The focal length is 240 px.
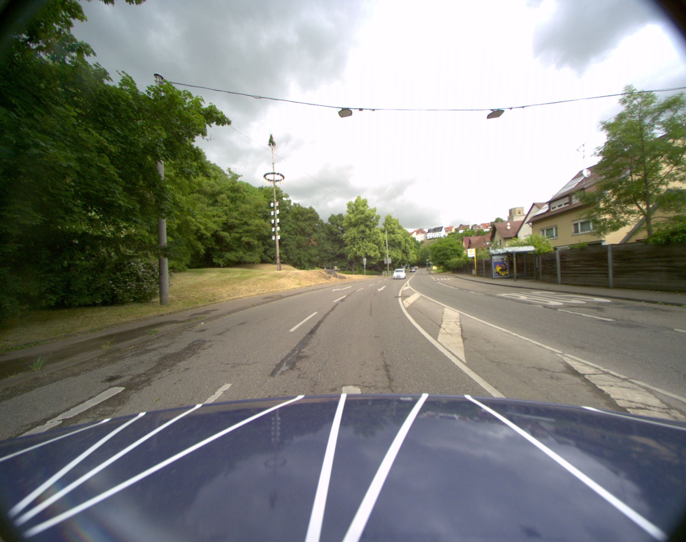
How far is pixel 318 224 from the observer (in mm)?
61896

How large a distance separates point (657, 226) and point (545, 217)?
21.5 meters

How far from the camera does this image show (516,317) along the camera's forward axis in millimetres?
7770

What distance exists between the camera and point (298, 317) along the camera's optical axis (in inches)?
345

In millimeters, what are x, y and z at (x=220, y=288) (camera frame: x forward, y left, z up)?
(16144, 8331, -977)

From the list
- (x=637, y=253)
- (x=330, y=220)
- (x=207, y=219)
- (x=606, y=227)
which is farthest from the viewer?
(x=330, y=220)

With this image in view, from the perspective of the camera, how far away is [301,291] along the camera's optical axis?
17.9 m

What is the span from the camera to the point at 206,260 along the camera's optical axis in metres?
47.3

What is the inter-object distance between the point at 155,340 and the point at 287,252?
151ft

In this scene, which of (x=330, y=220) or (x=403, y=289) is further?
(x=330, y=220)

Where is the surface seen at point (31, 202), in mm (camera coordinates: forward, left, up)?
(4702, 6101, 1395)

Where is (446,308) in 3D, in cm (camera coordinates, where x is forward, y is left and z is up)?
(972, -411, -142)

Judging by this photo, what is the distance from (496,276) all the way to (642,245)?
41.9 ft

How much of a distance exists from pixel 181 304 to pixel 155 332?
472 centimetres

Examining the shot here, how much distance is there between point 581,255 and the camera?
508 inches

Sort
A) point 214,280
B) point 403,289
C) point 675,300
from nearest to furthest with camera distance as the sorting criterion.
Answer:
point 675,300 → point 403,289 → point 214,280

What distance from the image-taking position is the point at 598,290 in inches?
466

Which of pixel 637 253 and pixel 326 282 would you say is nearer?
pixel 637 253

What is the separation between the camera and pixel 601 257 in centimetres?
1181

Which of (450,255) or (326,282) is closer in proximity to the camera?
(326,282)

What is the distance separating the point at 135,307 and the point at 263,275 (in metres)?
16.9

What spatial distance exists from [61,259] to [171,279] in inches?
211

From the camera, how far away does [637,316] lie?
23.4 ft
